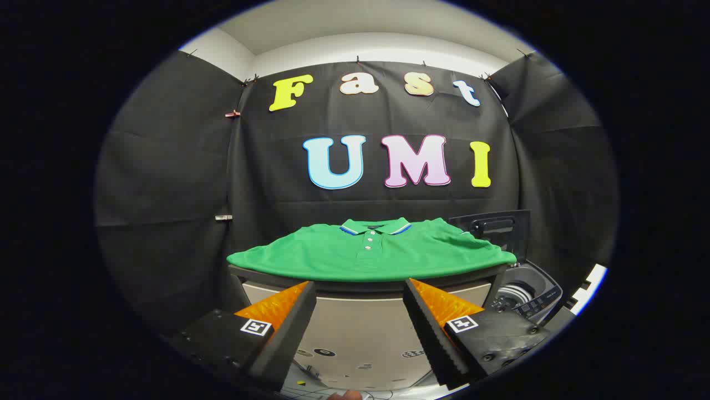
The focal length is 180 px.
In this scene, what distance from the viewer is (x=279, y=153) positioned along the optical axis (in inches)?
33.89

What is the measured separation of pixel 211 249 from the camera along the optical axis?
688 millimetres

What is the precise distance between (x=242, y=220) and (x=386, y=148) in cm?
88.9

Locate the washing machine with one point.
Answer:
(527, 292)

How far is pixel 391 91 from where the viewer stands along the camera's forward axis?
0.837m

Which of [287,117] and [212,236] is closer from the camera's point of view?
[212,236]

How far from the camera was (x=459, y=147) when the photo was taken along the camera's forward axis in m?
0.848

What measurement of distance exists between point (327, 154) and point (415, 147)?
0.456 metres

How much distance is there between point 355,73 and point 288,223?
3.624ft

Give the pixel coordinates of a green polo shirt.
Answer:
(370, 255)

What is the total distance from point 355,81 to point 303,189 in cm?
80.1

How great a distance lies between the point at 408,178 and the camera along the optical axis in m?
0.889

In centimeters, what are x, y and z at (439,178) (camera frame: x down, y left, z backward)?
(-17.4, -42.3, -87.7)

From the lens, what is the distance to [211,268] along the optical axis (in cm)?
66.6

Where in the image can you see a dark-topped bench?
(267, 273)

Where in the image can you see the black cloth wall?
(166, 183)

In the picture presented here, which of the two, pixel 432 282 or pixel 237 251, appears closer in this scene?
pixel 432 282

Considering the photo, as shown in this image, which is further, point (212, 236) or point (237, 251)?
point (237, 251)

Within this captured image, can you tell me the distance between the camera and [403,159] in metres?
0.879

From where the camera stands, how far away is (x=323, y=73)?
32.29 inches

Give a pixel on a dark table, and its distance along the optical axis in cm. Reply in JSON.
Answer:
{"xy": [366, 286], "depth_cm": 19.6}

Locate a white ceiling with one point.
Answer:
(356,15)

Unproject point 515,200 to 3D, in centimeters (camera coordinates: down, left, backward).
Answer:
(-5.5, -100.9, -84.8)
